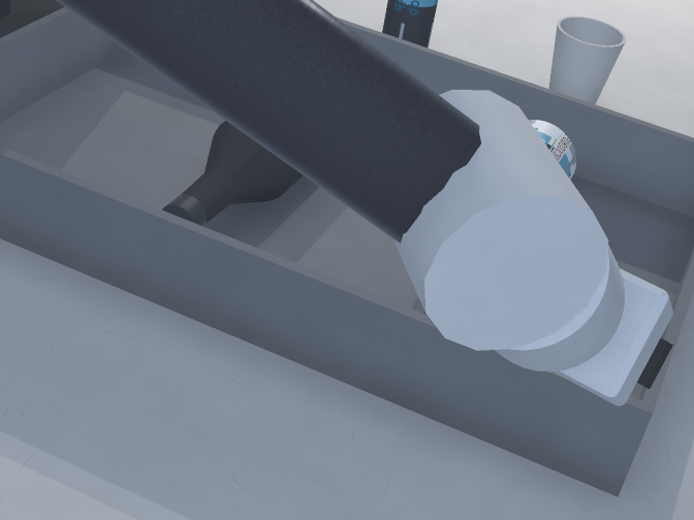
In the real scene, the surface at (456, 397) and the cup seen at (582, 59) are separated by 52.6 cm, point to point.
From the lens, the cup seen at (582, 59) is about 114.4 cm away.
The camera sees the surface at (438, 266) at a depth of 33.3 cm.
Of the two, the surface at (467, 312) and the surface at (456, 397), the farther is the surface at (456, 397).
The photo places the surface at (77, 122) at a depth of 100.4 cm.
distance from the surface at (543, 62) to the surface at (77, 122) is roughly 54.7 cm
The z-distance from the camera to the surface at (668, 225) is 101.6 cm.
